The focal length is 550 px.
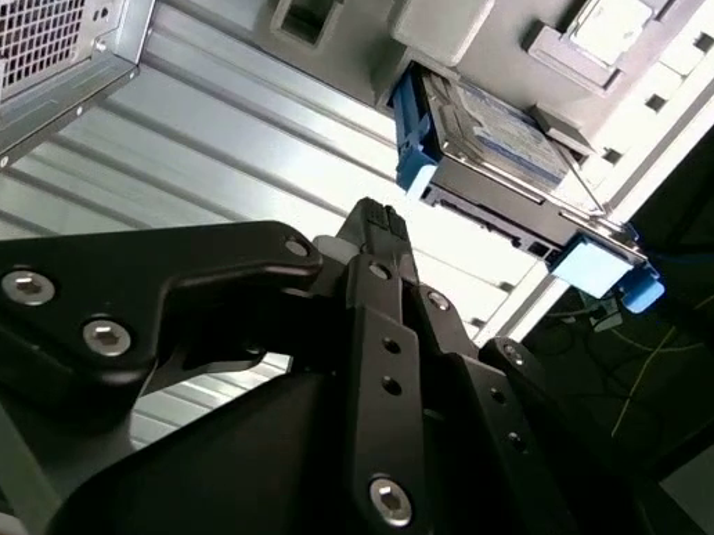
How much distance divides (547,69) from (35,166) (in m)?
0.346

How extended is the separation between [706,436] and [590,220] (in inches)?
69.34

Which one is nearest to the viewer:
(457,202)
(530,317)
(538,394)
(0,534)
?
(538,394)

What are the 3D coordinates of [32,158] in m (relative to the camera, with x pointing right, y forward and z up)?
(-0.227, 0.375, 0.076)

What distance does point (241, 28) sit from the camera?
32.7 centimetres

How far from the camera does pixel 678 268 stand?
4.406 feet

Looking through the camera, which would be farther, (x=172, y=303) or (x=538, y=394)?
(x=538, y=394)

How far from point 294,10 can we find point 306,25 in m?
0.011

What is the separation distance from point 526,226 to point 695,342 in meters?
1.507

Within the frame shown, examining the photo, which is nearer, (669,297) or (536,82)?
(536,82)

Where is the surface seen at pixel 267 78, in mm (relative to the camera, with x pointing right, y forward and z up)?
(-56, 343, 119)

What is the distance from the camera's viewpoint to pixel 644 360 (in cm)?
149.3

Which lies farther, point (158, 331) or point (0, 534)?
point (0, 534)

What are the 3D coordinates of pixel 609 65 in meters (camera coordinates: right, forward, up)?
(0.145, 0.317, 0.116)

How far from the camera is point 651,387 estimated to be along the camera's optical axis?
1542 millimetres

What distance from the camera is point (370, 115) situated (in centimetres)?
35.4

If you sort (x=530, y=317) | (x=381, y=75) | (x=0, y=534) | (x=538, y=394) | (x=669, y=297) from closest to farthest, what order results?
(x=538, y=394) < (x=381, y=75) < (x=530, y=317) < (x=0, y=534) < (x=669, y=297)

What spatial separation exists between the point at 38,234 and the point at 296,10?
0.263 m

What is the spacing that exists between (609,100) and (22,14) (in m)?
0.312

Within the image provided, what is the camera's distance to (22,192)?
1.277 ft

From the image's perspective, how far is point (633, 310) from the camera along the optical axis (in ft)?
0.746

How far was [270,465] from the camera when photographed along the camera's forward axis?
71 millimetres

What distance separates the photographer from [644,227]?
1277mm
